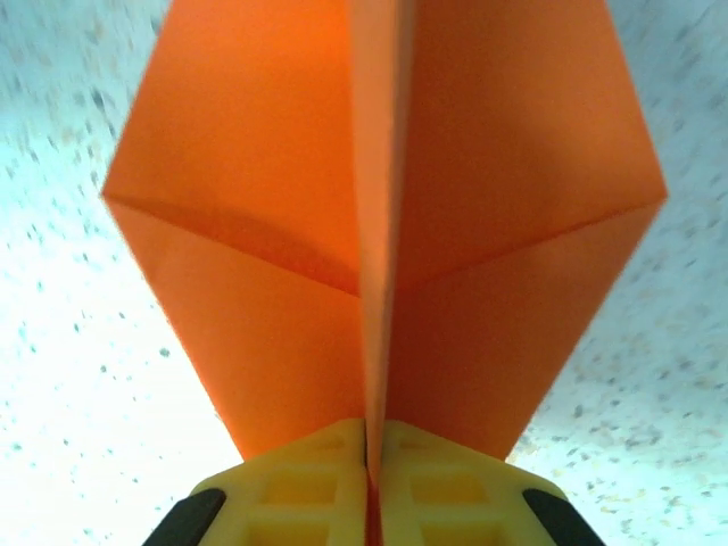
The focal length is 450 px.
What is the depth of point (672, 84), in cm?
9.8
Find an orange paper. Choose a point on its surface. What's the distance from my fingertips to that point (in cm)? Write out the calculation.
Where the fingertips would meet: at (372, 443), depth ≈ 9.3 cm
Orange paper: at (458, 204), depth ≈ 8.6 cm
Forward = object depth - fingertip depth = 8.6 - 9.3 = -0.7 cm
Right of the fingertips ≈ 1.7 cm
Down from the fingertips ≈ -4.9 cm
Distance = √(forward² + right² + down²) = √((-0.7)² + 1.7² + (-4.9)²) = 5.2 cm
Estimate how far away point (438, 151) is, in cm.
8.5
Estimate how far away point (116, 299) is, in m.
0.134
